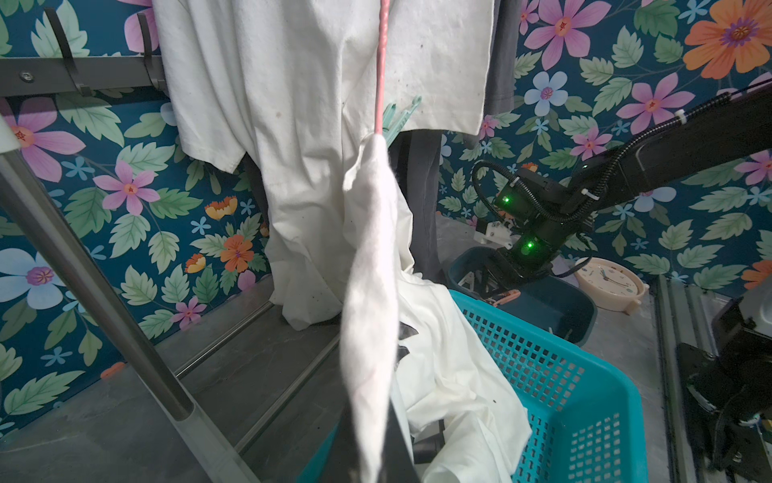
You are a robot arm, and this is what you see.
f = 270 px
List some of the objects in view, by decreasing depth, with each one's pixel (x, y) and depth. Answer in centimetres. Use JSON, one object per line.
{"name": "beige round clock", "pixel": [612, 286], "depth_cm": 57.3}
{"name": "dark blue plastic bin", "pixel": [547, 303], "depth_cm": 56.1}
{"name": "dark grey garment", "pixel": [415, 155], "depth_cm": 40.5}
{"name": "teal plastic basket", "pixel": [586, 418], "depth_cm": 34.7}
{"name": "dark grey garment", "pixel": [499, 98], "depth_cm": 34.5}
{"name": "white cloth", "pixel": [290, 86], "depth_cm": 32.9}
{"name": "teal clothespin", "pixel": [391, 129], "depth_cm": 30.5}

